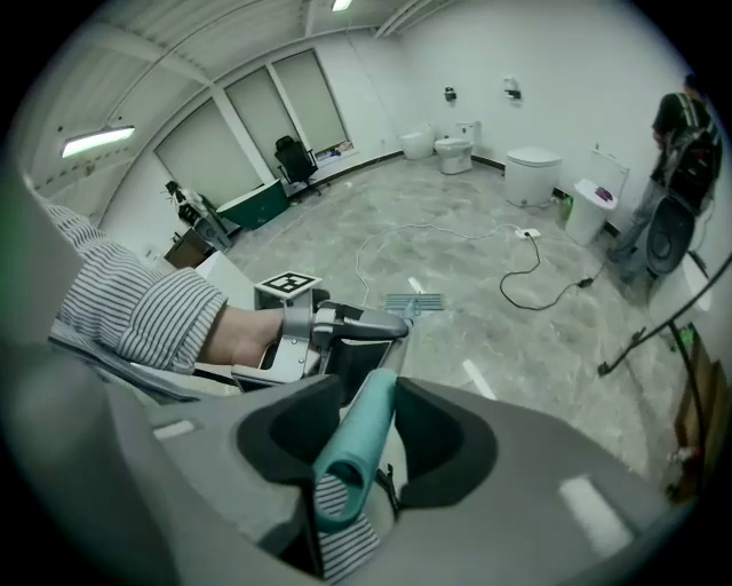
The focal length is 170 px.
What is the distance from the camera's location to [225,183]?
2454mm

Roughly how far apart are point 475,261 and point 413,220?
28.14 inches

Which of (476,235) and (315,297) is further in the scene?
(476,235)

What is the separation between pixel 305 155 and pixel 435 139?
7.848 feet

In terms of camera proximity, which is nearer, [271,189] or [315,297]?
[315,297]

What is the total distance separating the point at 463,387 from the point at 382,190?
2303mm

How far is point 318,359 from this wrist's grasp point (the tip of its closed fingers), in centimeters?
6.6

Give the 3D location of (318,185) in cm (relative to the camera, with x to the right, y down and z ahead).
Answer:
(-95.8, -209.1, 303.0)

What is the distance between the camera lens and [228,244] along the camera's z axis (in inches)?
106.96

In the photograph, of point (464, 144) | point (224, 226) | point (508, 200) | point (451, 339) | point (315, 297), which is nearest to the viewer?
point (315, 297)

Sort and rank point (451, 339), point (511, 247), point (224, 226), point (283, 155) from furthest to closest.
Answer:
point (224, 226), point (283, 155), point (511, 247), point (451, 339)

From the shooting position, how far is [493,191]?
1497 mm

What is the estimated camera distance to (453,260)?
43.65 inches

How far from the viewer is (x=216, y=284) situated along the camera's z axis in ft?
3.107

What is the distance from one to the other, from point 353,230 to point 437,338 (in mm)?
1293

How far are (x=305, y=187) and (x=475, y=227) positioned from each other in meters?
3.081

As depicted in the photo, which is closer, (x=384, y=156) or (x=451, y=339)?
(x=451, y=339)

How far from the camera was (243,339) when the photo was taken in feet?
0.462

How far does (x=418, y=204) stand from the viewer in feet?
5.472

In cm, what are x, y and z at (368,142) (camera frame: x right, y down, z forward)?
(3.7, -301.5, 284.0)

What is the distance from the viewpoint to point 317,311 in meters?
0.197

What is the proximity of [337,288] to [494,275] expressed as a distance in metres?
1.074

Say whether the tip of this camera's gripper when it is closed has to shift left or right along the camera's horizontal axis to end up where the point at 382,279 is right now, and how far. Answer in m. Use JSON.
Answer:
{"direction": "right", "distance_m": 0.115}

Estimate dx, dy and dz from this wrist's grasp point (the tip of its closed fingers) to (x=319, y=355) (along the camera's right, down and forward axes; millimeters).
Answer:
(-39, 9, 54)

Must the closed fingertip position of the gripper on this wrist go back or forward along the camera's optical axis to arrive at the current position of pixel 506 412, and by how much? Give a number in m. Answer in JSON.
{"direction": "back", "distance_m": 0.055}

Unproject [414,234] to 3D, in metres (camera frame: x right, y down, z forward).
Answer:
(0.401, -0.486, 1.383)

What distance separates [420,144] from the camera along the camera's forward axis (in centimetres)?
244.0
